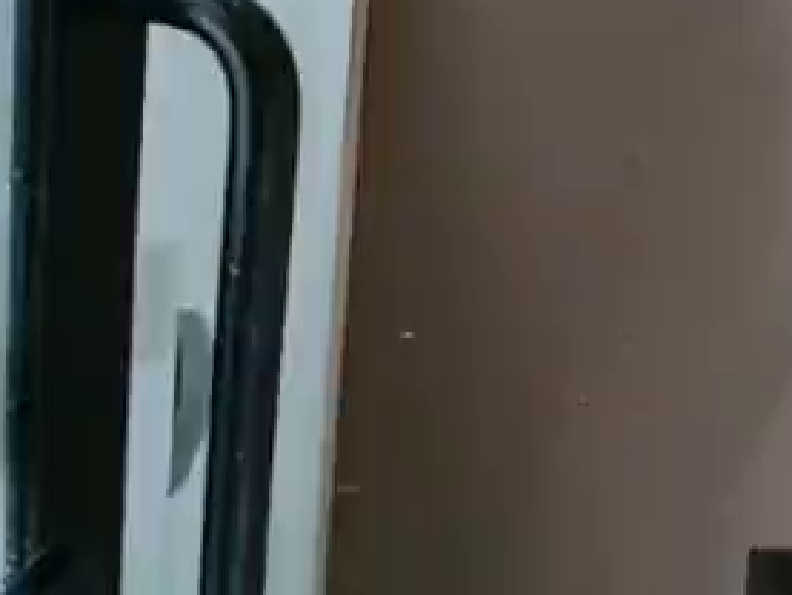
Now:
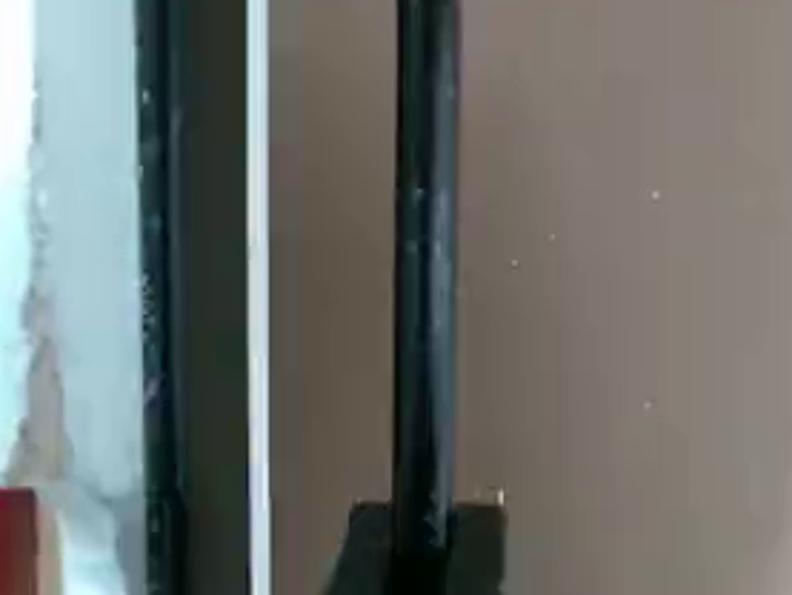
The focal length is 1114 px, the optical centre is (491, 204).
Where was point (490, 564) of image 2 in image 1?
on the gripper
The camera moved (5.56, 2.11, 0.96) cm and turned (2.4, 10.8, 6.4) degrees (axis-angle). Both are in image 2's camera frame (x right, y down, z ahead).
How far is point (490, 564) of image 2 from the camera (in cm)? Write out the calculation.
In image 1: it moves with the camera, so can't triangulate
Estimated depth ≈ 13.2 cm
